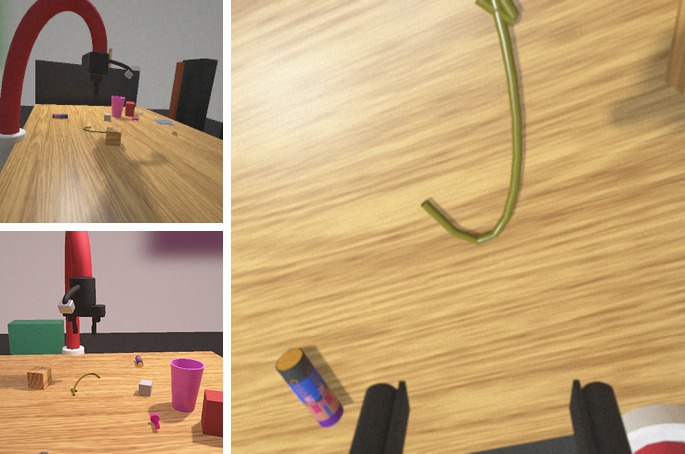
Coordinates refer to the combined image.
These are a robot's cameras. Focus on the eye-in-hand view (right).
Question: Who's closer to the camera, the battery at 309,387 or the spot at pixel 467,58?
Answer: the spot at pixel 467,58

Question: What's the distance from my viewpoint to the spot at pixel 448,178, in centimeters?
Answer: 24.1 cm

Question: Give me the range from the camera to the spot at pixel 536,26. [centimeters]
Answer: 19.5 cm

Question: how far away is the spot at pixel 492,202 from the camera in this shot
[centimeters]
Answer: 24.7 cm

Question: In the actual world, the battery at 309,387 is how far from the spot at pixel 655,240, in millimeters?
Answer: 264 mm

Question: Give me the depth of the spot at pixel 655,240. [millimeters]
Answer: 253 mm

